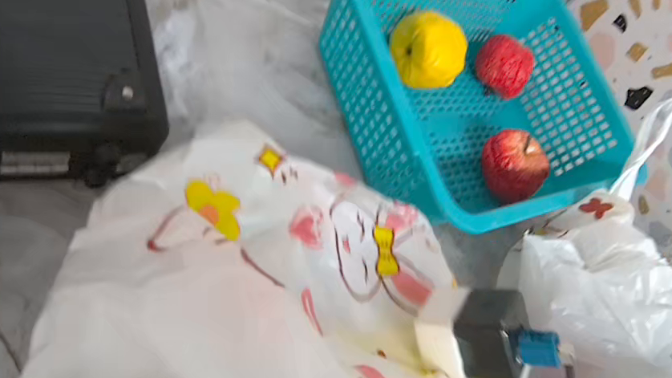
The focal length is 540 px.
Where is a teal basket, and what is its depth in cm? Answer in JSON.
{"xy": [411, 175], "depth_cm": 40.5}
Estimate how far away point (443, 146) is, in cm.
55.7
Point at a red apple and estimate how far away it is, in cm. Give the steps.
Location: (512, 152)
Endpoints: (485, 180), (542, 149)
Span in pixels = sqrt((542 - 485)**2 + (180 - 149)**2) = 65 px
True span ~ 6.6 cm
Depth = focal length * true span / span in pixels = 540 * 6.6 / 65 = 54.8 cm
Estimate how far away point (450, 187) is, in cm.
53.9
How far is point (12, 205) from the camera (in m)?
0.310
